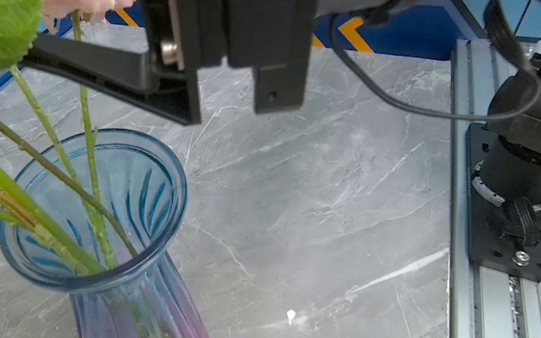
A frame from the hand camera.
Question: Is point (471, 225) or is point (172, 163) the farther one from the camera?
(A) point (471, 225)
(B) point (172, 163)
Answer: (A) point (471, 225)

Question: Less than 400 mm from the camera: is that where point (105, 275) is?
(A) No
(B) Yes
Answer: (B) Yes

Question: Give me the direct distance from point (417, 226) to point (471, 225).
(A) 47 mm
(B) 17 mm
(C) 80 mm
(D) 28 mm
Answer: (A) 47 mm

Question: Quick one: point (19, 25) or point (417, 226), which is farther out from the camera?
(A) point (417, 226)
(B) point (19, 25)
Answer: (A) point (417, 226)

